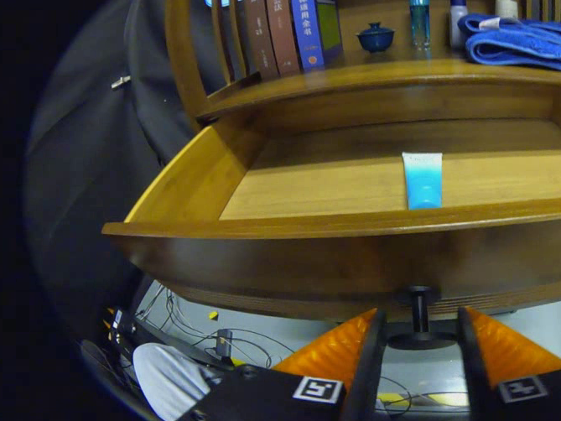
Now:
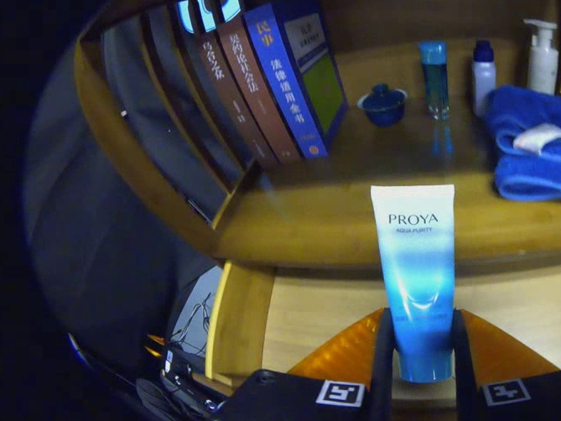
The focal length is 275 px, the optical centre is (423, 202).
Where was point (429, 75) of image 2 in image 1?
[415, 15]
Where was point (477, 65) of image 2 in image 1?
[453, 8]
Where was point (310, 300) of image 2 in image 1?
[278, 182]
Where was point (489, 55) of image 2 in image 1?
[462, 1]
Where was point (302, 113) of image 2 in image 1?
[311, 28]
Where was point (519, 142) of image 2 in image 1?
[482, 24]
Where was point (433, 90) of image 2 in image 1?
[417, 28]
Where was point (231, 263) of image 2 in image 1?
[212, 126]
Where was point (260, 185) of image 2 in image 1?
[258, 85]
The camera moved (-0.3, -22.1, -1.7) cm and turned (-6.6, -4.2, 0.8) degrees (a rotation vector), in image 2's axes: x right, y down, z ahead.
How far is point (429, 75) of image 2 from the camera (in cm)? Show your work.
Match in image 1: (415, 15)
Lens distortion: too large to triangulate
Estimated depth ≈ 34.5 cm
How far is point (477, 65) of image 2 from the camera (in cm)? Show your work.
Match in image 1: (453, 8)
Lens distortion: too large to triangulate
Estimated depth ≈ 33.1 cm
